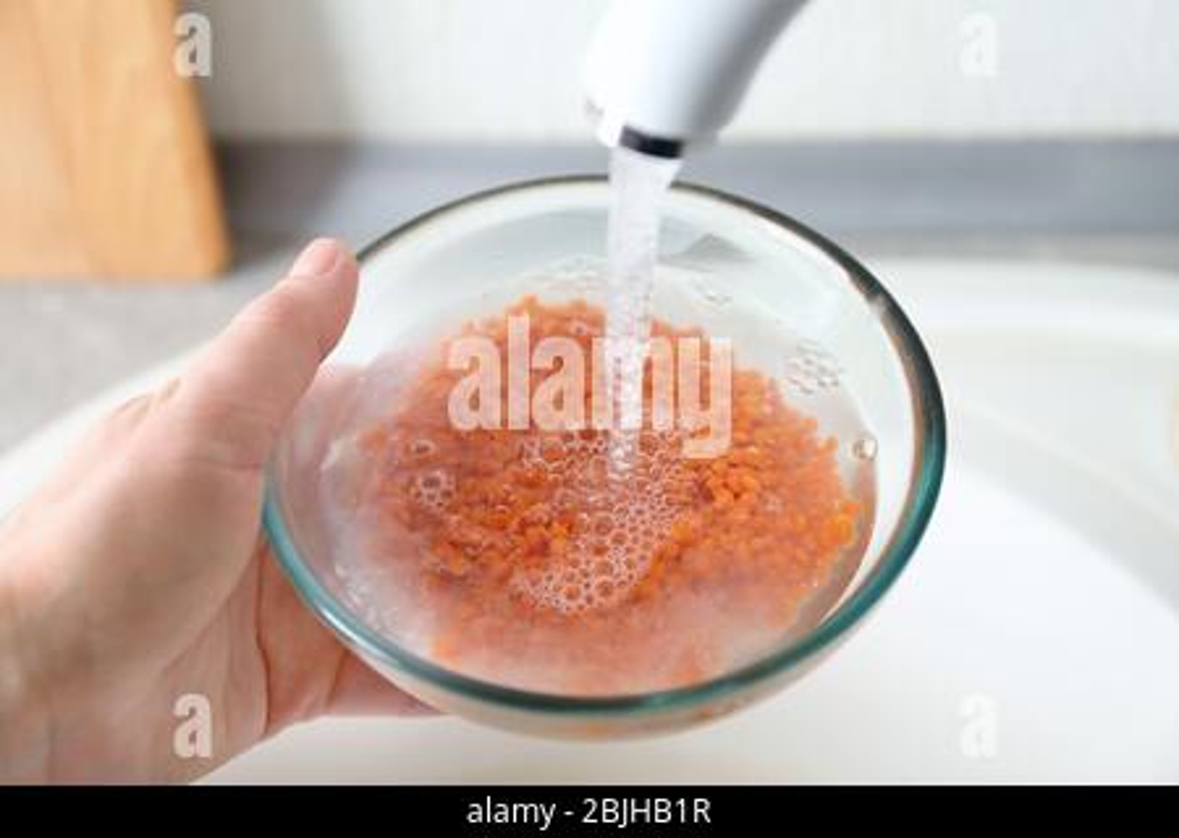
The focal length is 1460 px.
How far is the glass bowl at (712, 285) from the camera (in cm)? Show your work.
Opposite edges: (272, 468), (945, 468)
Actual size ~ 26.4 cm
Apparent size = 945 - 272 = 673 px
Depth = focal length * actual size / apparent size = 1460 * 26.4 / 673 = 57.3 cm
